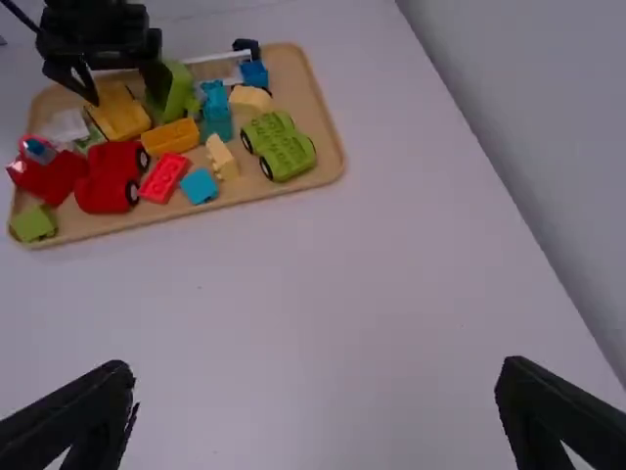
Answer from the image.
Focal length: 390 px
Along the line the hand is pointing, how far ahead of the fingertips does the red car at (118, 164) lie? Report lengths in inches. 13.9 in.
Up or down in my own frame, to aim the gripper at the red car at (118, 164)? Down.
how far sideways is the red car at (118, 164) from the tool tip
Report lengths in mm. 223 mm to the left.
